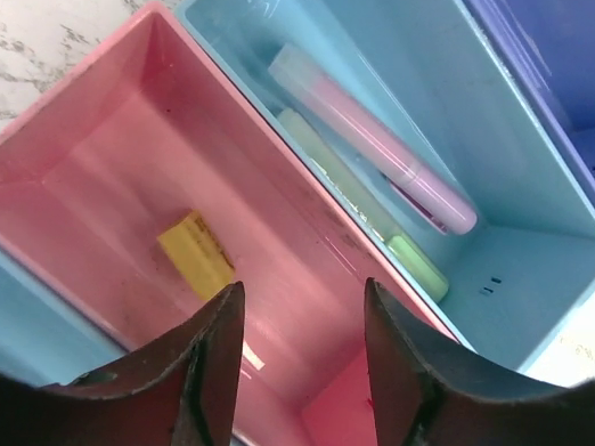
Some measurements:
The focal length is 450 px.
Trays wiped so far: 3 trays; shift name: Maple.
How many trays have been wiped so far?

So far, 3 trays have been wiped.

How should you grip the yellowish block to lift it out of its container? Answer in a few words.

Gently, by its opposite long sides.

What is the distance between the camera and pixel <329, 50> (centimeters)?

20.1 cm

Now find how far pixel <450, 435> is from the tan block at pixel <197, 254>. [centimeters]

13.5 cm

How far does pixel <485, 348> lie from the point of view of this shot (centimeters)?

17.6 cm

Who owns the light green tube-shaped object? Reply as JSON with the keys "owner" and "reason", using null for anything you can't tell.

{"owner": null, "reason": "The photo doesn't show who owns it."}

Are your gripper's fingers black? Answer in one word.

Yes

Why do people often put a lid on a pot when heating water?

A lid keeps the heat in, so the water boils sooner.

